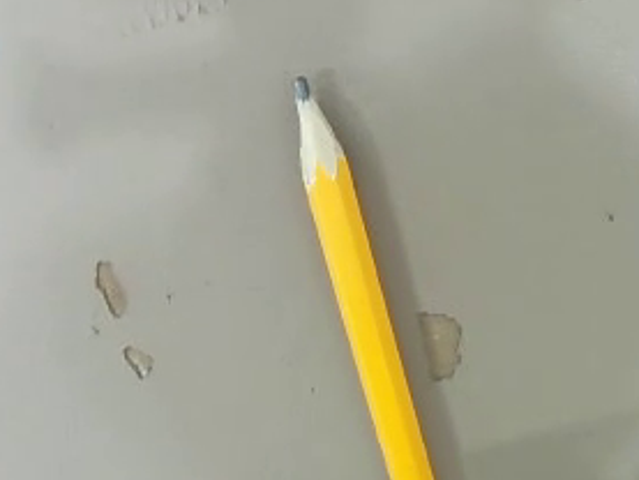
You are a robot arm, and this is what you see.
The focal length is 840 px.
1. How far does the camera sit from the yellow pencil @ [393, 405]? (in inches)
5.4 inches
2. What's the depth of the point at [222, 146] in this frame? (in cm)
13.5 centimetres
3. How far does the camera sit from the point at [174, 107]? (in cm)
13.5 centimetres
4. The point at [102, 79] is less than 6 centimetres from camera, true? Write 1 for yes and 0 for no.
0
